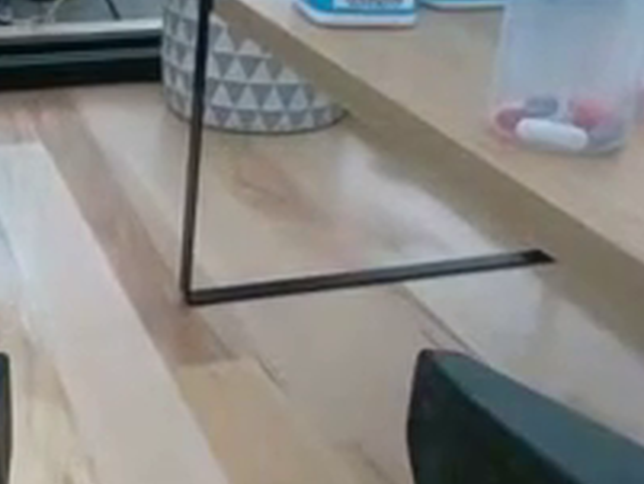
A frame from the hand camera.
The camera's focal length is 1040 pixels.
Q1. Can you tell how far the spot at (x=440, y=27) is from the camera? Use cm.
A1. 36.9 cm.

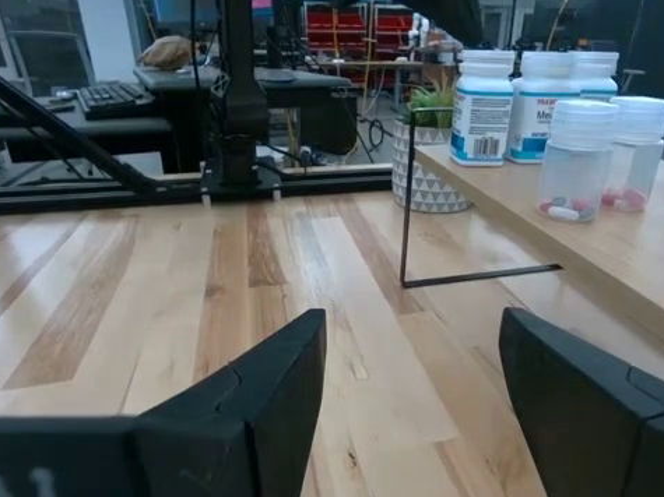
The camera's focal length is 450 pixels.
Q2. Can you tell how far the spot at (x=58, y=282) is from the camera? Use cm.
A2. 50.0 cm.

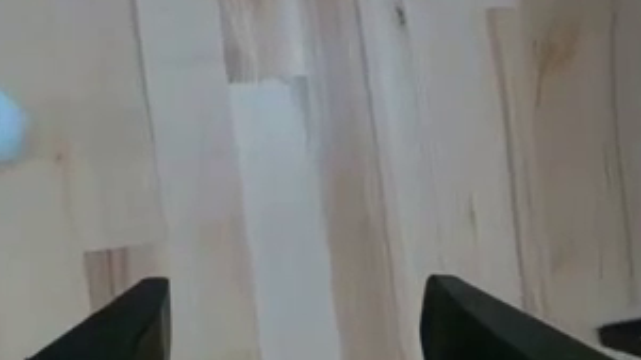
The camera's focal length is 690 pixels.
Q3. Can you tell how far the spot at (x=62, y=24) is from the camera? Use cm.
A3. 35.4 cm.

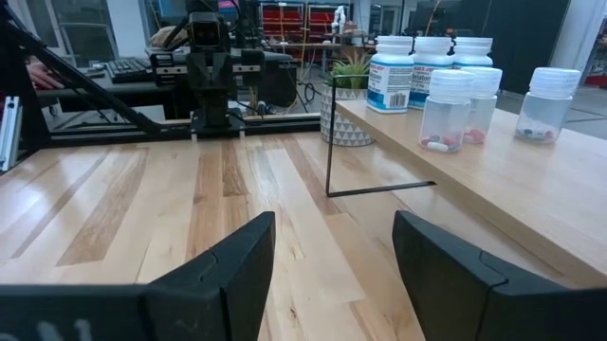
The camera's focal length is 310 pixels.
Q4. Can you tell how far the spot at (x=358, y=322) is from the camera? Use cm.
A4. 27.4 cm.

